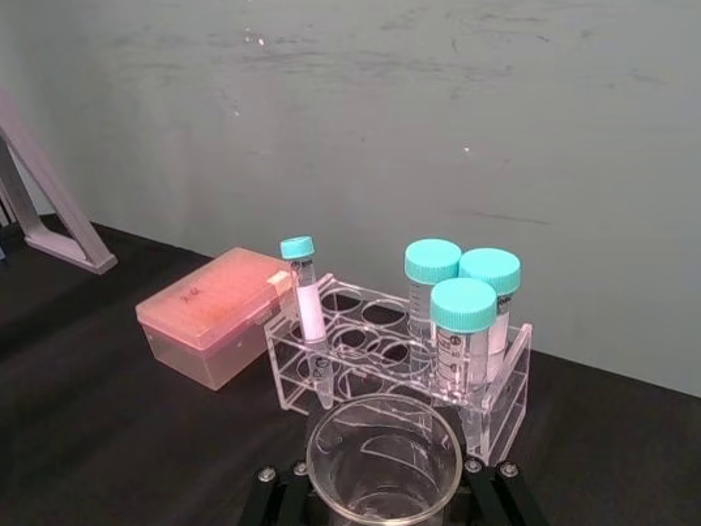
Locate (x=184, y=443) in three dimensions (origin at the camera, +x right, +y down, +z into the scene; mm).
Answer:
(-115, 125, 357)

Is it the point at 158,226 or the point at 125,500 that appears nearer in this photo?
the point at 125,500

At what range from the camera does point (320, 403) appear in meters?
0.372

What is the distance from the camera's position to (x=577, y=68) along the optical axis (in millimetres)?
537

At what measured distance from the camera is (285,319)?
1.162ft

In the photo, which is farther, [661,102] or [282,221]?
[282,221]

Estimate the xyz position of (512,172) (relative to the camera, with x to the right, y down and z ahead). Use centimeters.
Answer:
(20.0, -11.1, 63.2)

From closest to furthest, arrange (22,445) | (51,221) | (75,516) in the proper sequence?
(75,516)
(22,445)
(51,221)

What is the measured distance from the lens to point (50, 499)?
32.9 centimetres

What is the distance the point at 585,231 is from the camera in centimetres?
61.8

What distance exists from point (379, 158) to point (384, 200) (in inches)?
2.57

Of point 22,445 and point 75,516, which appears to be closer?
point 75,516

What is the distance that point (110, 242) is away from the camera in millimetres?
644

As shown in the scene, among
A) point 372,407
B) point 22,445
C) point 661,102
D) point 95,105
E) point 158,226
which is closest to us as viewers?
point 372,407

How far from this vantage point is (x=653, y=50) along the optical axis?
1.618ft

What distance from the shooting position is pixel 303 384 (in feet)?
1.158

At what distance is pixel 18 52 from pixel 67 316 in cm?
94.1

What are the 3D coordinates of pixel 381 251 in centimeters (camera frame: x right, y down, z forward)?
(4.9, -1.9, 81.1)

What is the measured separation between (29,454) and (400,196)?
1.755ft

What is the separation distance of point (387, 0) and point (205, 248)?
657mm

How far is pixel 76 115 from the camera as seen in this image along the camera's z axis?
1.118 metres

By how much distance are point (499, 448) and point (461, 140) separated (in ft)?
1.399

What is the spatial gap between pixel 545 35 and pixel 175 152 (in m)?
0.706
